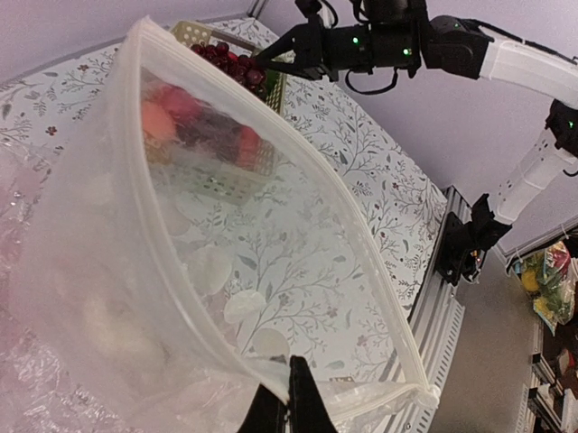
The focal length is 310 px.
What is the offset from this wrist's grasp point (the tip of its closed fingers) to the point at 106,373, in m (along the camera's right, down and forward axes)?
(-0.179, 0.108, 0.147)

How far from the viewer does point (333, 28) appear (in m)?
0.330

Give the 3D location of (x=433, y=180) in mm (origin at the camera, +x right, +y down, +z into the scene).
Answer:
(401, -86, 775)

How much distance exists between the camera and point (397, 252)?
20.38 inches

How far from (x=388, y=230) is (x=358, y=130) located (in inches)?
9.61

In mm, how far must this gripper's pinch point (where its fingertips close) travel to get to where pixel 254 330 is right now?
250

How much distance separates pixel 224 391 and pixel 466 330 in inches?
19.14

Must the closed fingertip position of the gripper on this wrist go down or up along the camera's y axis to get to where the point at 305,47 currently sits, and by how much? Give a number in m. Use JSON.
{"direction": "up", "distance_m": 0.246}

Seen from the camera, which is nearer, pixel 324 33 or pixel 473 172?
pixel 324 33

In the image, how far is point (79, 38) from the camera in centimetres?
39.9

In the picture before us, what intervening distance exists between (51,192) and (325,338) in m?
0.366

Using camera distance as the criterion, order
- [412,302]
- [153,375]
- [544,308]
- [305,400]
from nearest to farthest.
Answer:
[305,400] < [153,375] < [412,302] < [544,308]

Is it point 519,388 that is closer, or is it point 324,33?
point 324,33

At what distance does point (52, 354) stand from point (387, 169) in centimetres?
64.7

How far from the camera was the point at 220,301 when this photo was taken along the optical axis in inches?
12.71

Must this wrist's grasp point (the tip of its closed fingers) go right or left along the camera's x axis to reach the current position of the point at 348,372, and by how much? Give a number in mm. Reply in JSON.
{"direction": "right", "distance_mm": 78}

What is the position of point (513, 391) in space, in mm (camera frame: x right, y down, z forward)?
(529, 419, 496)

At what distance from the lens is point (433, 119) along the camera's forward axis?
0.681 metres

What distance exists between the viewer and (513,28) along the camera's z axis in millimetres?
443

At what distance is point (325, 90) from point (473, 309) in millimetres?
590

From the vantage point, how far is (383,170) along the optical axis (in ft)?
2.023

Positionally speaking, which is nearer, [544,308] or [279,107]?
[279,107]

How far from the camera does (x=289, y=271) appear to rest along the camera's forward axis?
14.95 inches

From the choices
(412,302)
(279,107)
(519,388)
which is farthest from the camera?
(519,388)

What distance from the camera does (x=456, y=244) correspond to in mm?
579

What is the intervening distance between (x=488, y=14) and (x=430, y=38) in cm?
39.5

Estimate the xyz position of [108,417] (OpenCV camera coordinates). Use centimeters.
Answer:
(-17.3, 20.0, 22.0)
